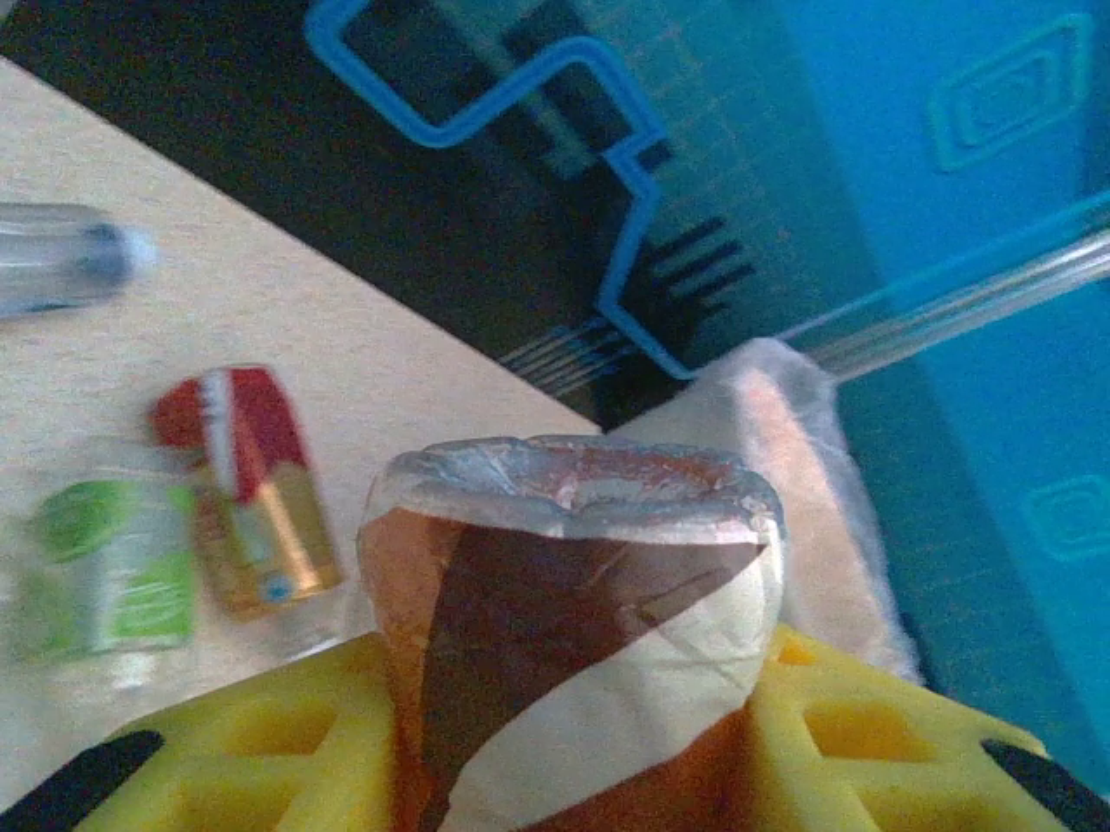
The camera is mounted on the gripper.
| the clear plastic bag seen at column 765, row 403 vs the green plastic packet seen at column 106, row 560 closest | the green plastic packet |
